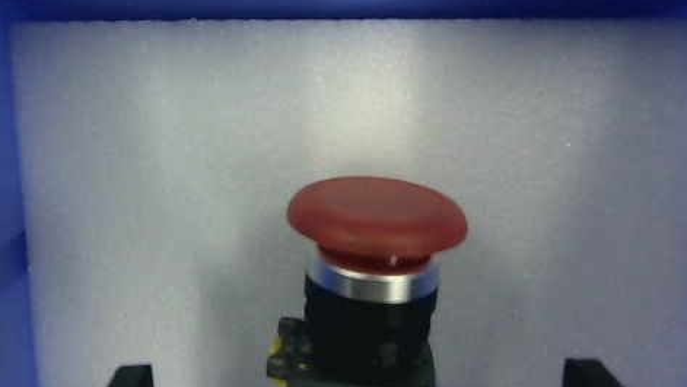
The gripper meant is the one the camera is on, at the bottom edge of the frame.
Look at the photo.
In its own camera frame, must the tool tip rise or drop to point straight at the red button at (375, 221)?
(A) down
(B) up
Answer:
B
Let me know the depth of the red button at (375, 221).
(A) 86mm
(B) 143mm
(C) 396mm
(D) 238mm
Answer:
B
